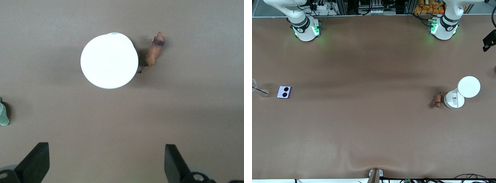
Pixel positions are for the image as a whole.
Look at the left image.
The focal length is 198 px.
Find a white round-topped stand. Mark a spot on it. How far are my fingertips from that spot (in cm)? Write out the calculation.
Where the fingertips would meet: pixel (107, 155), depth ≈ 16.4 cm
White round-topped stand: pixel (109, 60), depth ≈ 39.4 cm
Forward = object depth − fingertip depth = 39.4 − 16.4 = 23.0 cm
Right of the fingertips ≈ -1.0 cm
Down from the fingertips ≈ -10.4 cm
Straight-line distance = √(forward² + right² + down²) = √(23.0² + (-1.0)² + (-10.4)²) = 25.3 cm
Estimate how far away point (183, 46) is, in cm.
60.1
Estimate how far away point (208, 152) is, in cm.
64.6
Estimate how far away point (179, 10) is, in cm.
58.7
